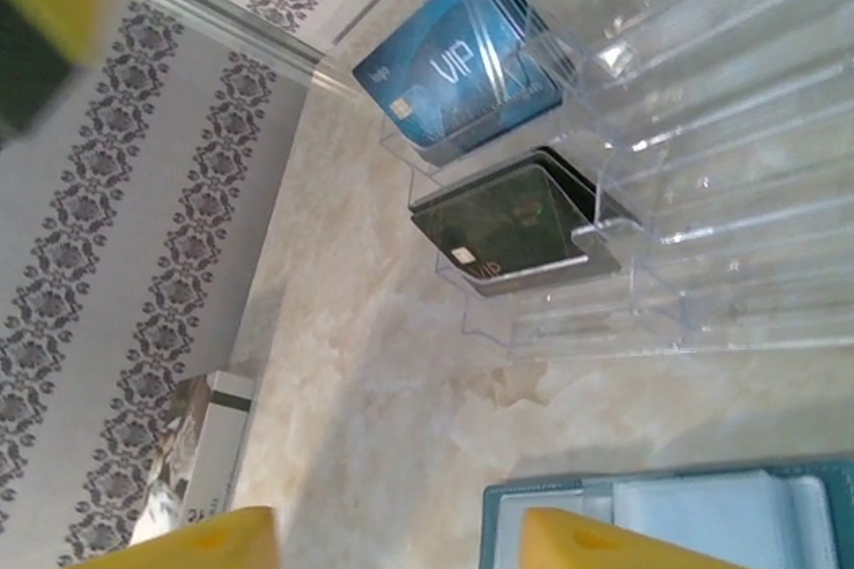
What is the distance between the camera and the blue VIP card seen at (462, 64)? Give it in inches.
9.7 inches

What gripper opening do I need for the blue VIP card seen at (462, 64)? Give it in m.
0.058 metres

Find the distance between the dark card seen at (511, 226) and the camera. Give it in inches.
10.3 inches

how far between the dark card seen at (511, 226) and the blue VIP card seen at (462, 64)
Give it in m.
0.066 metres

